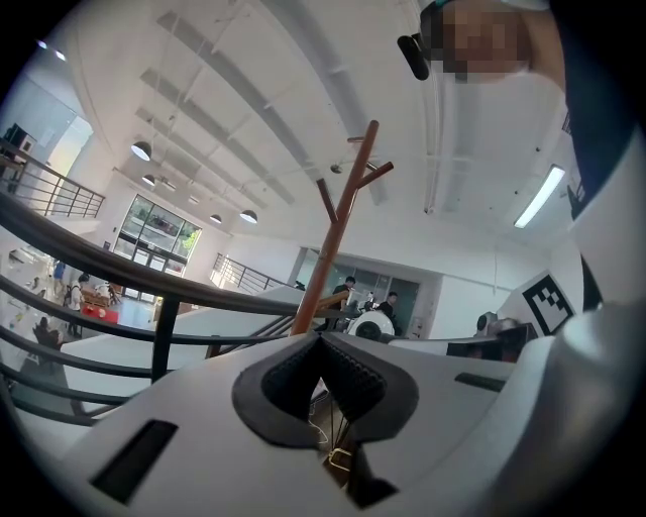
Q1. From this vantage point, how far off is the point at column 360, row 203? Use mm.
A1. 3840 mm

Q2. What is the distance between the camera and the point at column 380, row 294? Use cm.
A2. 461.6 cm

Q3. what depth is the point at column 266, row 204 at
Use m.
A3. 5.063 m

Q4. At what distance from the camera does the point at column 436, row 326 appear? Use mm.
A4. 2132 mm

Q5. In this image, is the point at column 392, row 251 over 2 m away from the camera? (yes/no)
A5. yes

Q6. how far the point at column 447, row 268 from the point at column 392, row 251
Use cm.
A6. 115.6 cm

